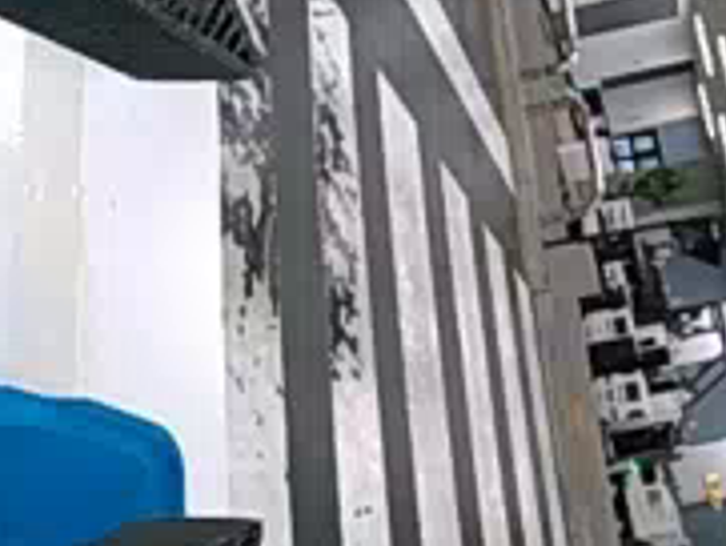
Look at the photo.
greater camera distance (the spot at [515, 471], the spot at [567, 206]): the spot at [567, 206]
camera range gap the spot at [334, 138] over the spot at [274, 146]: 0.51 m
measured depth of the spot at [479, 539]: 4.06 m
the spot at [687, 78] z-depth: 7.43 m
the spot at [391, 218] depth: 3.82 m
